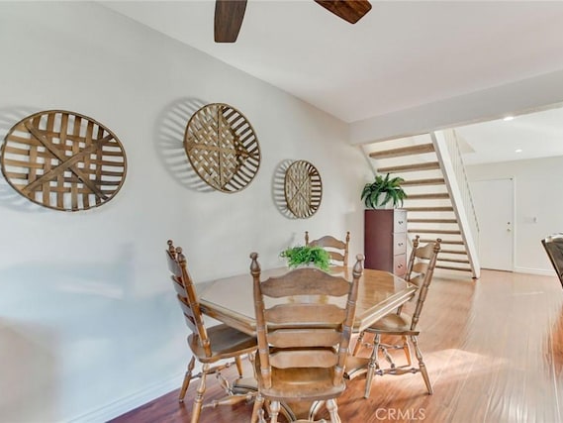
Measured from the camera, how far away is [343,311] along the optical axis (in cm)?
118

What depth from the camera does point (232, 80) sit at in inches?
95.8

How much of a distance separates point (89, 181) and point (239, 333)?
125cm

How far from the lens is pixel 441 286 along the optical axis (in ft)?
15.3

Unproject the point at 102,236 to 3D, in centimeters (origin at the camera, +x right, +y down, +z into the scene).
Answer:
(-106, 15, 172)

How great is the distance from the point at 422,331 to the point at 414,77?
8.25 feet

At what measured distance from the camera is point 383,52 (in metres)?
2.15

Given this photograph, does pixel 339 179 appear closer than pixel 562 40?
No

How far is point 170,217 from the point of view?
2026 mm

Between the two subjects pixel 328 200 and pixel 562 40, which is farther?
pixel 328 200

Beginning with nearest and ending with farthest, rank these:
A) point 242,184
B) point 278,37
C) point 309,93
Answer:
point 278,37
point 242,184
point 309,93

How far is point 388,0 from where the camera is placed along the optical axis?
5.36 ft

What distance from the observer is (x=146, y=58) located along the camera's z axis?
6.35ft

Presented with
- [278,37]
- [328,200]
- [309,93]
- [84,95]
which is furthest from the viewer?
[328,200]

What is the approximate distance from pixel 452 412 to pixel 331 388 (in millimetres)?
1000

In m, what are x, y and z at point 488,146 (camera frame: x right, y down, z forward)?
(3.66, -1.16, 4.82)

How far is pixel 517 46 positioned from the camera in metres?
2.05

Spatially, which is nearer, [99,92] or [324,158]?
[99,92]

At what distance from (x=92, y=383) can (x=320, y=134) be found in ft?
9.94

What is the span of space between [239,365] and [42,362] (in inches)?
43.4

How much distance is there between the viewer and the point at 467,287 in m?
4.55

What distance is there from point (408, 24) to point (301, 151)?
60.7 inches

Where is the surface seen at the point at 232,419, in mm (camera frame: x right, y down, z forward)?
(-288, 1227, 1674)
